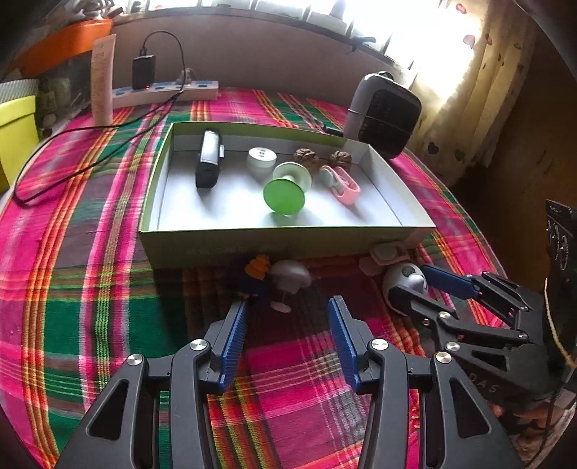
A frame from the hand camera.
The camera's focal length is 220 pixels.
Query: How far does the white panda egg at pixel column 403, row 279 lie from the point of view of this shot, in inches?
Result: About 6.0 inches.
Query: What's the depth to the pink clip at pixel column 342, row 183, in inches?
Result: About 8.2 inches.
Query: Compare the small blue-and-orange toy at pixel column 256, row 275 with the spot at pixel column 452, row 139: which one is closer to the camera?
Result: The small blue-and-orange toy at pixel column 256, row 275.
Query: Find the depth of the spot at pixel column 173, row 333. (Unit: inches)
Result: About 4.1 inches.
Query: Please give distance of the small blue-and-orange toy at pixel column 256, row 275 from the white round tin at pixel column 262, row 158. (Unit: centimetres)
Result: About 11.9 centimetres.
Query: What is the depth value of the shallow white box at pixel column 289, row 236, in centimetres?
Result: About 13.0 centimetres.
